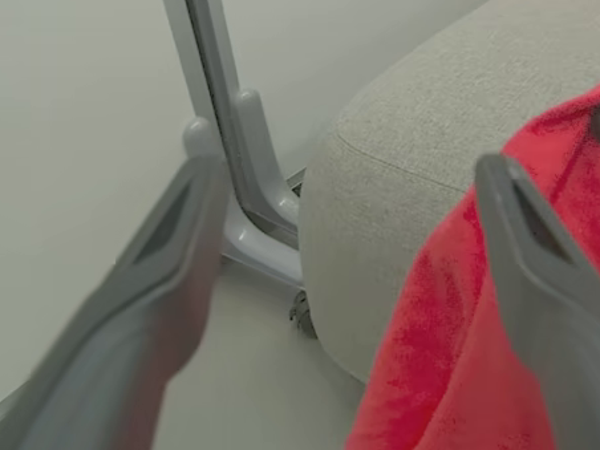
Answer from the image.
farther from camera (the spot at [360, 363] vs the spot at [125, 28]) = the spot at [125, 28]
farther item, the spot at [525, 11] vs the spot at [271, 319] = the spot at [271, 319]
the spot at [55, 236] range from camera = 67.9 cm
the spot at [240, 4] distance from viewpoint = 74.2 cm
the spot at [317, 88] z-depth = 88.8 cm
